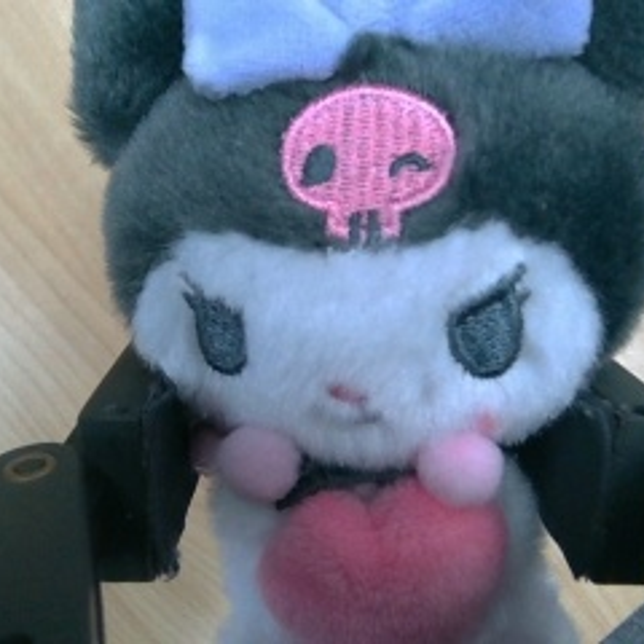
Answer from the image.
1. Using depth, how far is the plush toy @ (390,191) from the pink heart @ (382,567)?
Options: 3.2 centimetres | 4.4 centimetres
4.4 centimetres
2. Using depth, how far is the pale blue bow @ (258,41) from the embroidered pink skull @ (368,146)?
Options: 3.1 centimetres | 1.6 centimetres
1.6 centimetres
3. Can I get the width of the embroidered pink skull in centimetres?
1.6 centimetres
